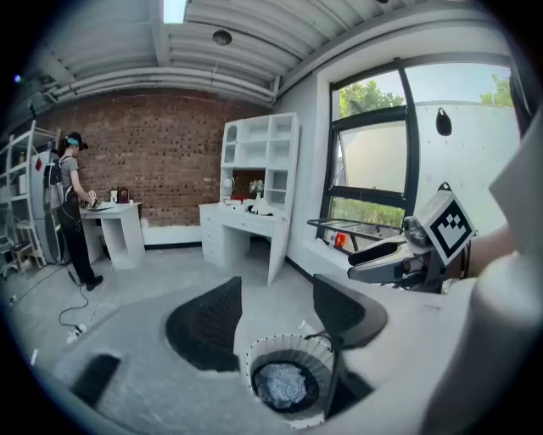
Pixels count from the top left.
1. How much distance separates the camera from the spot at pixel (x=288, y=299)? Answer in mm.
1117
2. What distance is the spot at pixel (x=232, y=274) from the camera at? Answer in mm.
1399
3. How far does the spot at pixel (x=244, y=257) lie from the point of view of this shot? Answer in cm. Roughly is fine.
181
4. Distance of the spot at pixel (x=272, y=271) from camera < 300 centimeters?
Yes.
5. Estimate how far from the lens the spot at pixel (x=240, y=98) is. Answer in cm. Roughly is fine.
175
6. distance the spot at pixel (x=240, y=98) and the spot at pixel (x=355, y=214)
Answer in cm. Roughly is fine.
257
